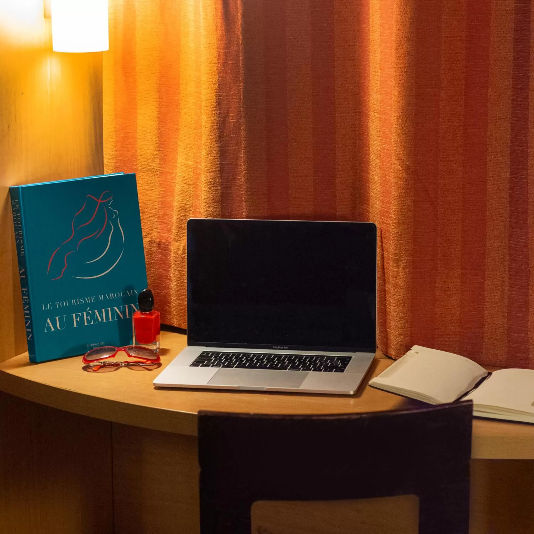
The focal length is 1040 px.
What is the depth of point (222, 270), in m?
1.875
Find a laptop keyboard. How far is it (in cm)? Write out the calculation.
Position in the image: (272, 361)
Edge pixels: (195, 360), (347, 363)
Apparent size = √((347 − 195)² + (363 − 360)²) = 152 px
True size ≈ 26.2 cm
Distance = focal length × true size / apparent size = 1040 × 26.2 / 152 = 179.3 cm
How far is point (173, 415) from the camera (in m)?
1.633
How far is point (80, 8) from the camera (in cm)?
182.8
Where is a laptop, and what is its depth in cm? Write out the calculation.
Position in the image: (278, 305)
Edge pixels: (153, 382), (376, 281)
Apparent size = √((376 − 153)² + (382 − 281)²) = 245 px
True size ≈ 43.2 cm
Distance = focal length × true size / apparent size = 1040 × 43.2 / 245 = 183.4 cm
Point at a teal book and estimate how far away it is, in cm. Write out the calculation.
Position in the image: (78, 262)
Edge pixels: (73, 355), (83, 179)
Apparent size = √((83 − 73)² + (355 − 179)²) = 176 px
True size ≈ 31.5 cm
Distance = focal length × true size / apparent size = 1040 × 31.5 / 176 = 186.1 cm
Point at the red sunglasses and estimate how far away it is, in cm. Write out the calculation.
Position in the image: (112, 351)
Edge pixels: (81, 359), (159, 358)
Apparent size = √((159 − 81)² + (359 − 358)²) = 78 px
True size ≈ 13.7 cm
Distance = focal length × true size / apparent size = 1040 × 13.7 / 78 = 182.7 cm
